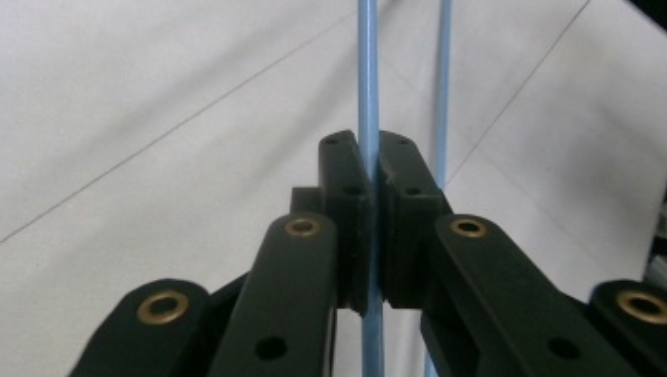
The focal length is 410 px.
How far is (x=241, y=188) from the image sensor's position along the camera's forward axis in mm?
152

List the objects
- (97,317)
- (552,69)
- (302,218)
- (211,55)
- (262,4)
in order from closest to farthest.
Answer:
(302,218)
(97,317)
(211,55)
(262,4)
(552,69)

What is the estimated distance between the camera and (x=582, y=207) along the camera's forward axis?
21.2 centimetres

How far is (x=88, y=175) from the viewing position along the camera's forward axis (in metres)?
0.14

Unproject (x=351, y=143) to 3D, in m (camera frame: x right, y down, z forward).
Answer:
(0.005, -0.013, 0.116)

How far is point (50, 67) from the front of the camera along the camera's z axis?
0.481 ft

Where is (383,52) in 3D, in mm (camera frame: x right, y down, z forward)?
(25, -69, 211)

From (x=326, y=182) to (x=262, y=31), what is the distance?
0.12 metres

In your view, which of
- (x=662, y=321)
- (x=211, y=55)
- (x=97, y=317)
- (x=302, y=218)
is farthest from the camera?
(x=211, y=55)

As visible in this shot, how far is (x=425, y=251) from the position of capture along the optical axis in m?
0.09

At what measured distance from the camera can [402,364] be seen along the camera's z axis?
0.14 metres

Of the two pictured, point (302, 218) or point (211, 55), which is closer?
point (302, 218)

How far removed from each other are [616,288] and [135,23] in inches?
7.14

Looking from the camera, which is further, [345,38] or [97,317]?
[345,38]

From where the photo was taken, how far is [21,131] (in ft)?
0.44

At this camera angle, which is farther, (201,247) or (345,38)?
(345,38)

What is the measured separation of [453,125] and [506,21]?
0.350 ft

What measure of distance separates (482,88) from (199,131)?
153 mm

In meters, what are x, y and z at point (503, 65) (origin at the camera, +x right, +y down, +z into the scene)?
(0.099, -0.072, 0.241)

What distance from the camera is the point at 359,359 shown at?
0.14 m

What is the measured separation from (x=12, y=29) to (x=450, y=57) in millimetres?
195

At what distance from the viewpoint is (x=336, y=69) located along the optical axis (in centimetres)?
19.4

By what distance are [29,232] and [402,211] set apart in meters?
0.11
